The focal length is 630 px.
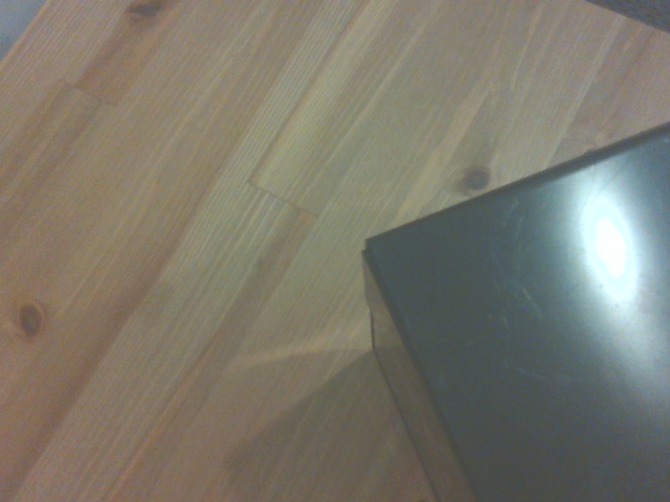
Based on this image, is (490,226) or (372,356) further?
(372,356)

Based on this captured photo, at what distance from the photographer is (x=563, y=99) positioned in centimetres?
34.8

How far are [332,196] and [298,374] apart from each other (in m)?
0.098

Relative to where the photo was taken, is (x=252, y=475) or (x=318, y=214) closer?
(x=252, y=475)

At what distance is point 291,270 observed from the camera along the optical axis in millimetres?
335

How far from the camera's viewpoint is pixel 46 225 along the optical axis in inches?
13.99

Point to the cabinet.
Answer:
(523, 344)

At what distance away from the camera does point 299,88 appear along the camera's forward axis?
0.365 meters

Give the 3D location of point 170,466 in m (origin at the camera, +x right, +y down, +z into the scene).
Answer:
(-0.079, 0.102, 0.311)

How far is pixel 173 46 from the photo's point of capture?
38.2 centimetres

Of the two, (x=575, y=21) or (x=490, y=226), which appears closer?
(x=490, y=226)

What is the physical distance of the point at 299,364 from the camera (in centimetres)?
32.0

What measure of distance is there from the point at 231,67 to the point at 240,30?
25mm

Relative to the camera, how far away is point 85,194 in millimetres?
359

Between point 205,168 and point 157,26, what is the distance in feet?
0.334

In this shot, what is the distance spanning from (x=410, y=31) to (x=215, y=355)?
0.215 metres

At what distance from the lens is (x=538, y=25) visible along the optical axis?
36.3cm

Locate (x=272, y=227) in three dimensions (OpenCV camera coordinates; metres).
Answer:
(-0.032, -0.017, 0.343)
